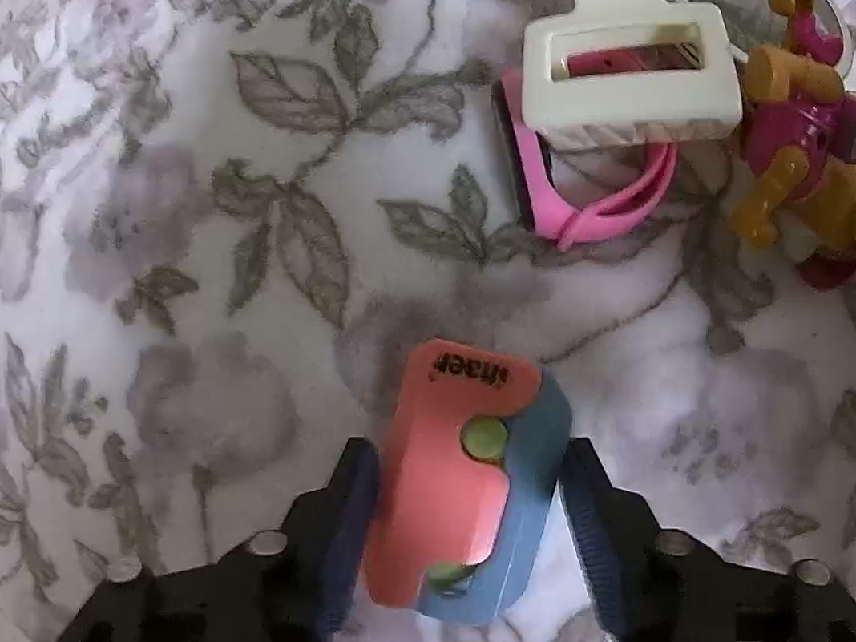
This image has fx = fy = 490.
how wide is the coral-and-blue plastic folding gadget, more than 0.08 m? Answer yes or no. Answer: No
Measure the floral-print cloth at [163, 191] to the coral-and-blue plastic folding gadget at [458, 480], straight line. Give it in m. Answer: About 0.139 m
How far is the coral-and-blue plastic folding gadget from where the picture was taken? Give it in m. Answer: About 0.109 m
